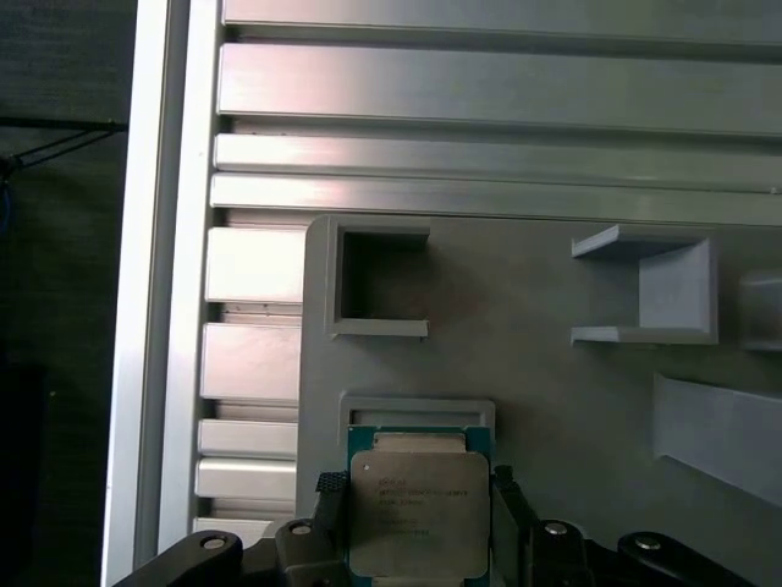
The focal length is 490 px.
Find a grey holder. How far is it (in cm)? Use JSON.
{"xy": [677, 263], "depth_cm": 17.0}
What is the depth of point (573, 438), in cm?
19.1
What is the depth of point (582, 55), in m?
0.21
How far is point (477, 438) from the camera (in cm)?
15.8
